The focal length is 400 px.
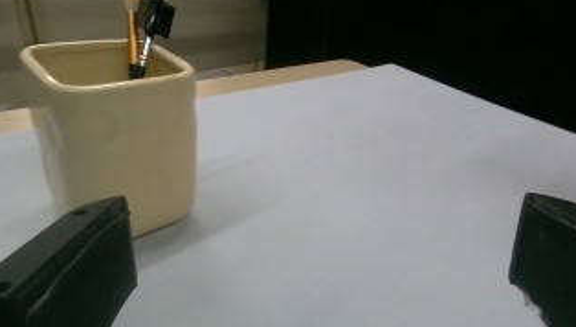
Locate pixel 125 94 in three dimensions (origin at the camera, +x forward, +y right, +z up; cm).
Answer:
(20.9, -8.5, 3.6)

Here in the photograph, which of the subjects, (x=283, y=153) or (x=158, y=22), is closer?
(x=158, y=22)

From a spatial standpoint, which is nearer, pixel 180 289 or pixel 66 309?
pixel 66 309

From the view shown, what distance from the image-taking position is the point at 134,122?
219 mm

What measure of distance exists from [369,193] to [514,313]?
14.1 cm

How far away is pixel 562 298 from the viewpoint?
7.4cm

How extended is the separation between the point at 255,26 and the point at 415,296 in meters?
1.804

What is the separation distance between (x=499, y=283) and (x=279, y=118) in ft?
0.916

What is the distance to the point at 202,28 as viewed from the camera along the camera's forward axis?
1.686 metres

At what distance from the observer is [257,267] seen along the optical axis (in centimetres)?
25.8

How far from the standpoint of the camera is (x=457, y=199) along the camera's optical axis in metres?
0.361

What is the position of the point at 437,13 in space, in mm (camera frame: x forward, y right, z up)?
(1178, 433, 433)

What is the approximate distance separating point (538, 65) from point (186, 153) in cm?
103.3

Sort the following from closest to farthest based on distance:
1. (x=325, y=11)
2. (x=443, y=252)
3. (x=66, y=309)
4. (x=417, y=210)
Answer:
(x=66, y=309), (x=443, y=252), (x=417, y=210), (x=325, y=11)

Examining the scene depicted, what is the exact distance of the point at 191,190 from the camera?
0.276 metres

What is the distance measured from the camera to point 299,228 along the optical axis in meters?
0.297

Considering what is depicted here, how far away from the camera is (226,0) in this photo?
1.704 metres

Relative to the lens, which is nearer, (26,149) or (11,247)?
(11,247)

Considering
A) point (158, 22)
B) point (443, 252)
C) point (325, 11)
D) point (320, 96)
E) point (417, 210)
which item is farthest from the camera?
point (325, 11)

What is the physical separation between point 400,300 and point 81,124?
0.212 m

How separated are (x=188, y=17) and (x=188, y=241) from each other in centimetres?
152.6

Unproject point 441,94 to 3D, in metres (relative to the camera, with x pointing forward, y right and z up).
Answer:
(0.610, 0.232, 0.104)

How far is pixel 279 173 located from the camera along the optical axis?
1.182 feet
